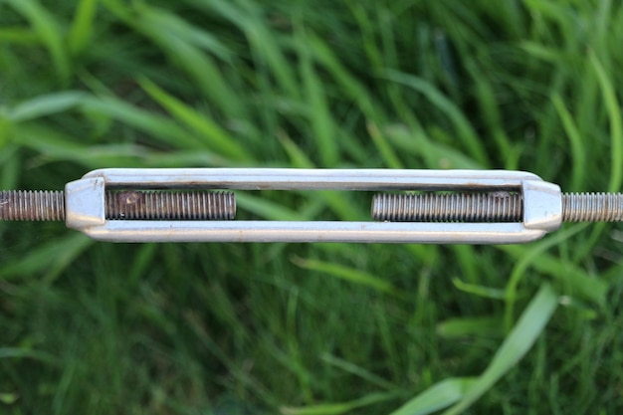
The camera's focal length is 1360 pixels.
How far off is the blade of grass at 613,123 from whoever took this picture in cm? Just the number. Answer: 47.8
Has the steel thread at 446,207 got more than 76 cm of space between it and the camera? Reply YES or NO. Answer: NO
Camera distance of the spot at 300,201 in cm? Just the number. Answer: 52.5
Work out how far the spot at 603,355 is from the camera's viewpoint. Answer in cm. Just the number. Answer: 48.0
Estimate the distance between the camera and the spot at 360,7. Answer in cm. Just the number. Answer: 53.7
If I'm looking through this camera, how far away is the spot at 556,261 in cm? Just the number. Answer: 48.6
